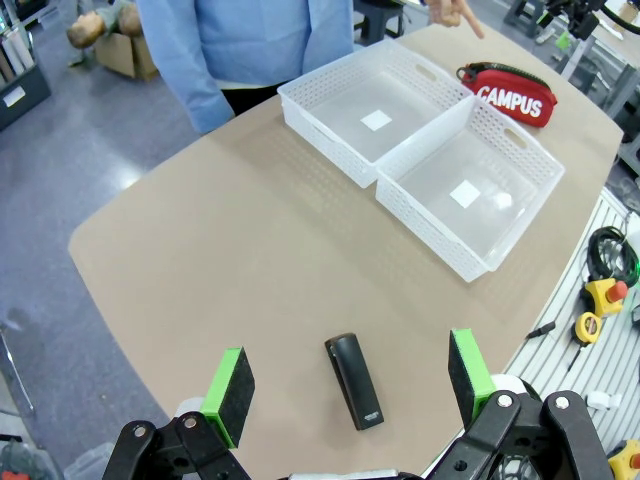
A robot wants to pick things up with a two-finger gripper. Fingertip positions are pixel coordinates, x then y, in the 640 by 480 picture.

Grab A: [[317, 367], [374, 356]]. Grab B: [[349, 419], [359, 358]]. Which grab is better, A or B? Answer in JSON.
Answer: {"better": "A", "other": "too_narrow"}

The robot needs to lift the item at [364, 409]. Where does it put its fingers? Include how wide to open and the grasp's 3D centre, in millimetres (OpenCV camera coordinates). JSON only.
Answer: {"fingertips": [[332, 388], [372, 374]], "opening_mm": 52, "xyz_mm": [39, 165, 420]}

